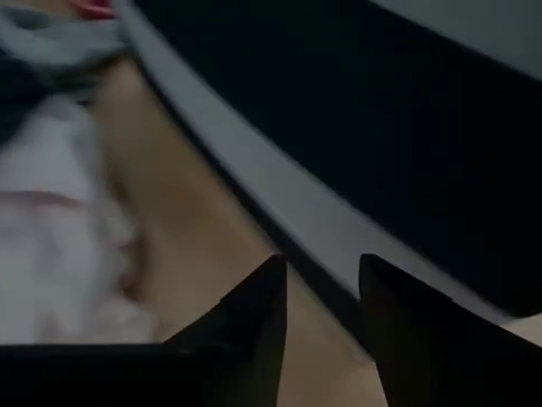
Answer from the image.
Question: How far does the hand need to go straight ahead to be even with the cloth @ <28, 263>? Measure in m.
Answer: ~0.075 m.

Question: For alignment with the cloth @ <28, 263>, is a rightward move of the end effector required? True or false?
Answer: False.

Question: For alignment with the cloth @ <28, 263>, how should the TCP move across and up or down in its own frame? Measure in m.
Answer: Left: 0.150 m, down: 0.042 m.

